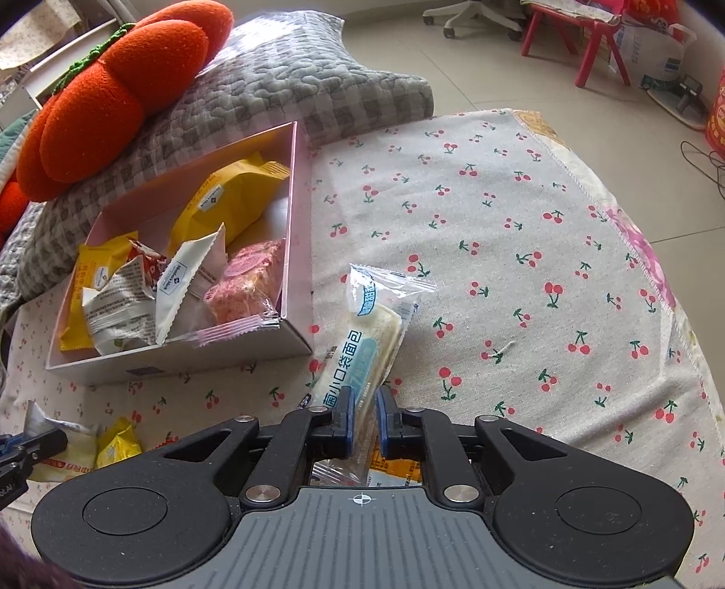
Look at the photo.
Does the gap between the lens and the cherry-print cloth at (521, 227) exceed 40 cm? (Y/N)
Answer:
N
